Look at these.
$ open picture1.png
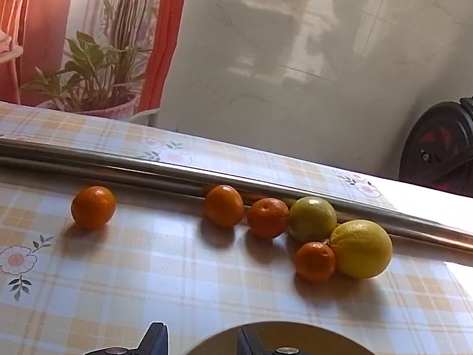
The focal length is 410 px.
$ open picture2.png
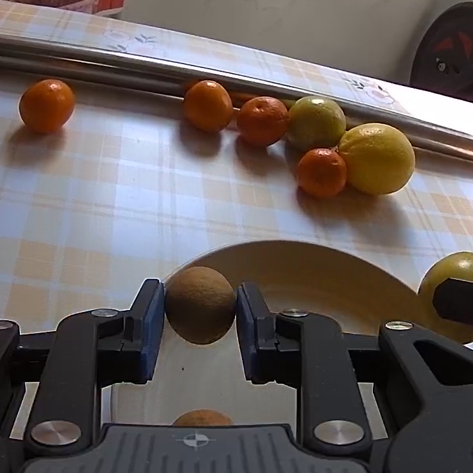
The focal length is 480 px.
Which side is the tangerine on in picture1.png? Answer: left
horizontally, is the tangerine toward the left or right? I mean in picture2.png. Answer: left
